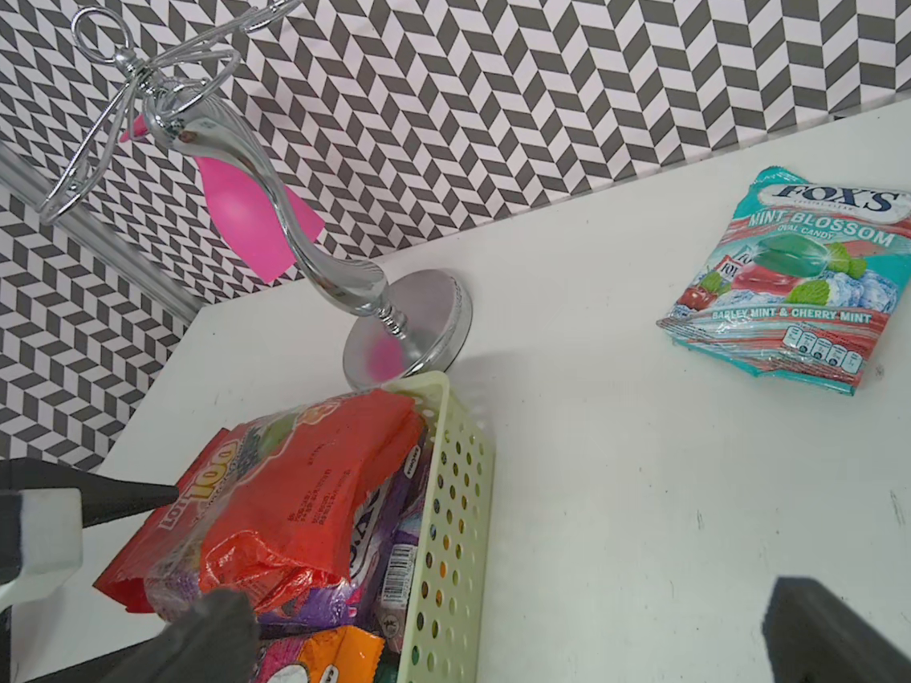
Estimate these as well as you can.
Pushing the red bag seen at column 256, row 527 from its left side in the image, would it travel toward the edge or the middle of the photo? the middle
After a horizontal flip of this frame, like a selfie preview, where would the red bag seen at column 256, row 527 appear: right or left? right
